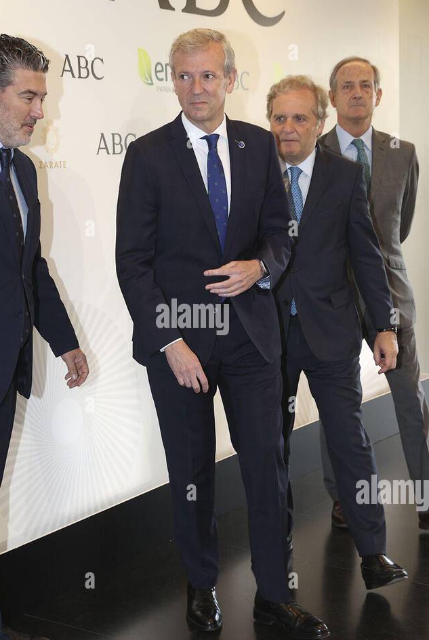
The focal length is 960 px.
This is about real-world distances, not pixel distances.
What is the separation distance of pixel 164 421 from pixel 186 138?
89 centimetres

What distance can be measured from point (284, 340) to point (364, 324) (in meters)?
0.42

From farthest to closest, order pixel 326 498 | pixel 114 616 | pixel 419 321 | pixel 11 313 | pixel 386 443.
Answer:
pixel 419 321 → pixel 386 443 → pixel 326 498 → pixel 114 616 → pixel 11 313

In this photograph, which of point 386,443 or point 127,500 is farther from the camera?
point 386,443

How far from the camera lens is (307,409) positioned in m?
4.95

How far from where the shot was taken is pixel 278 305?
3321mm

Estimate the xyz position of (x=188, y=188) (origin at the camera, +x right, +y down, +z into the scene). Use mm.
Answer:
(-81, -402, 2961)

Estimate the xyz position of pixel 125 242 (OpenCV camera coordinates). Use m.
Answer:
(-0.27, -0.23, 2.94)

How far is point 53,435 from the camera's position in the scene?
3529mm

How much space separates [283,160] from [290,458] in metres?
1.81

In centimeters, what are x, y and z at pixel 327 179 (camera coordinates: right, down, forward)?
(39, -48, 331)

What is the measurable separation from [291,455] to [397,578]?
56.7 inches

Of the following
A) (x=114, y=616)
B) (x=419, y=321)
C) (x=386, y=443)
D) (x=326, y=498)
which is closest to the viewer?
(x=114, y=616)

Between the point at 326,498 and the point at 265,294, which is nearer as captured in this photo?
the point at 265,294

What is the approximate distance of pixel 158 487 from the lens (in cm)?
398

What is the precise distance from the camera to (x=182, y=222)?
2958 mm

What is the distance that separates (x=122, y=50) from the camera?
147 inches

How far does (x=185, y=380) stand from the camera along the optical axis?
9.36ft

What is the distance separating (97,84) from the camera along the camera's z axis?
363 centimetres

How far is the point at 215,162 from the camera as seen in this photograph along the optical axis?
302 centimetres

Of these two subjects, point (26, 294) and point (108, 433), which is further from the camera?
point (108, 433)

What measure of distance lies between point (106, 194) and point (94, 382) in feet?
2.39

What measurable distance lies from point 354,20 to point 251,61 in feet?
3.47
